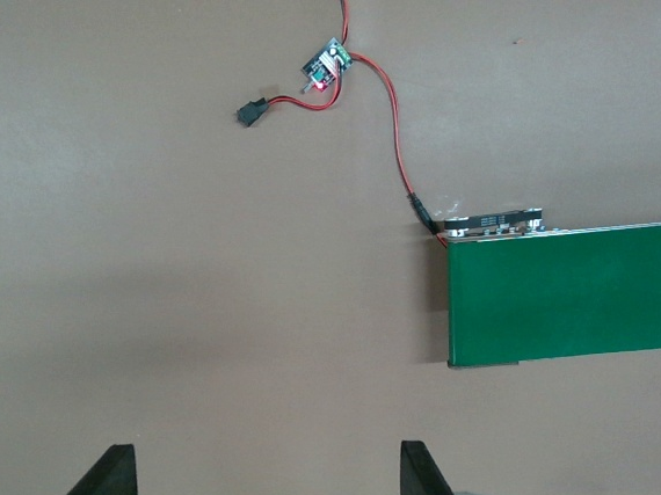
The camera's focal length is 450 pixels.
Query: How much farther forward along the gripper's axis is the black connector located at (247, 115) than the fingertips? Answer in a sentence.
Result: I'd say 38.3 cm.
Query: Need the left-right offset of the black connector located at (247, 115) wrt the fingertips. Tell me briefly.
Result: Maybe 5.1 cm left.
Query: For alignment with the black connector located at (247, 115), how much vertical motion in the tool frame does the gripper need? Answer in a sentence.
Result: Shift 22.7 cm up to line up.
